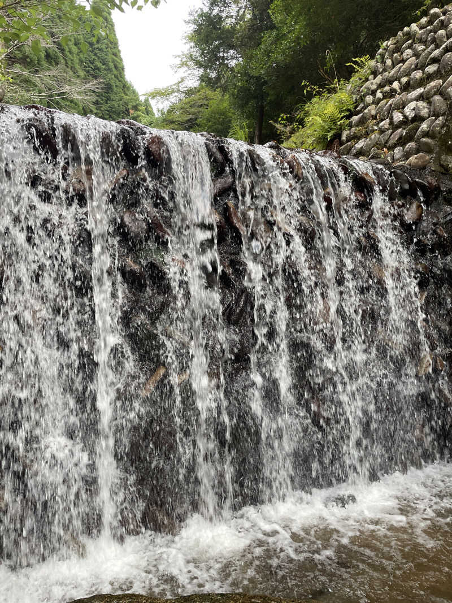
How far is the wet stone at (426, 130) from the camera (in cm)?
482.4
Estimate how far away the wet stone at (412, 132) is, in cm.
503.9
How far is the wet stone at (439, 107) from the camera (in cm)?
476.6
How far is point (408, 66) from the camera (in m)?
5.51
